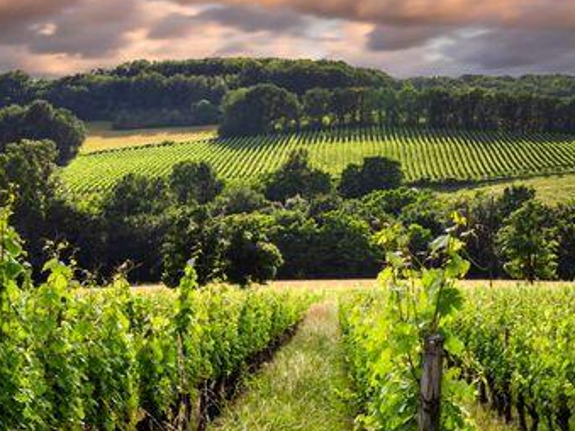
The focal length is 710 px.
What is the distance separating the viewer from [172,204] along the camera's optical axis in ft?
241

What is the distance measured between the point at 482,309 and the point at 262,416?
8.87m

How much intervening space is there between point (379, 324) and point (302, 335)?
20849 millimetres

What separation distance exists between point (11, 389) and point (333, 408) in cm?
571

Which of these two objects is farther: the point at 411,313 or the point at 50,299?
the point at 50,299

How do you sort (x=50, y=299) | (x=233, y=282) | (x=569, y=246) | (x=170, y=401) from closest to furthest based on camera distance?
1. (x=50, y=299)
2. (x=170, y=401)
3. (x=233, y=282)
4. (x=569, y=246)

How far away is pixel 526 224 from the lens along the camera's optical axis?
1930 inches

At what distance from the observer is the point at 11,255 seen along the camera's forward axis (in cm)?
695

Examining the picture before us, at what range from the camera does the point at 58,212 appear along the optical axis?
65.3 m

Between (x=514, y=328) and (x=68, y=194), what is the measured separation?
205 feet

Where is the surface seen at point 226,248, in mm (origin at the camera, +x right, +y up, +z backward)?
(-3919, -2336, -48723)

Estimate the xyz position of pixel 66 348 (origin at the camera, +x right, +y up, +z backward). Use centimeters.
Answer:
(-225, -140, -768)

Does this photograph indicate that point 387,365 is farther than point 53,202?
No

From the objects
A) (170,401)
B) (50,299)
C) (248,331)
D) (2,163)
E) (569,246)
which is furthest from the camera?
(2,163)

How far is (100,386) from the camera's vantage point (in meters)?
8.39

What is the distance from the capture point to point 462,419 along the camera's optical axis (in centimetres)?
495

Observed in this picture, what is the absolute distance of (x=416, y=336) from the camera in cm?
511

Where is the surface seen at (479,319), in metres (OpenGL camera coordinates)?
(4.28, -2.33, -15.29)

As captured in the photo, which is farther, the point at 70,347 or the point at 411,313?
the point at 70,347

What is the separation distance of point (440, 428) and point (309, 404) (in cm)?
663

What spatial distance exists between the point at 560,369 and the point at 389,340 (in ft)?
19.3

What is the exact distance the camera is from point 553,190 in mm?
72882

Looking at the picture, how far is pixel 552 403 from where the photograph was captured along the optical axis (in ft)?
34.3
